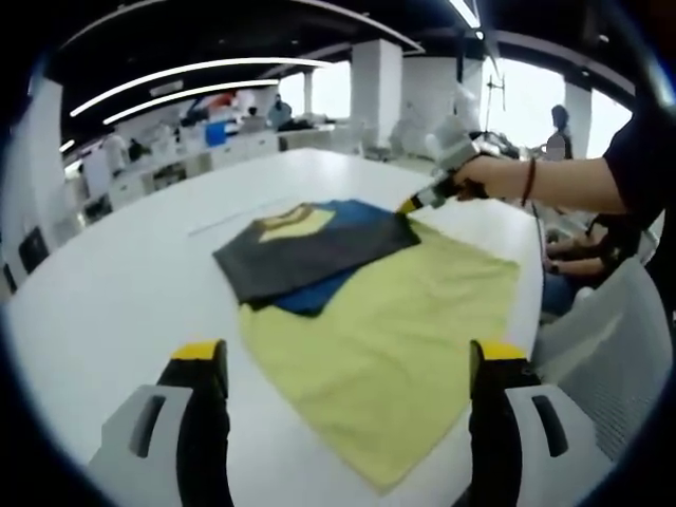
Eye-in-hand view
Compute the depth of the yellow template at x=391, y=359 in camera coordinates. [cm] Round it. 19
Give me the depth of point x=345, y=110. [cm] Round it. 460
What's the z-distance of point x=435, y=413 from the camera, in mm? 142
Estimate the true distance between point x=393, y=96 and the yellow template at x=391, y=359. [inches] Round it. 186
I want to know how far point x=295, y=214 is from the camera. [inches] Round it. 17
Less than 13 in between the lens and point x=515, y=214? No.
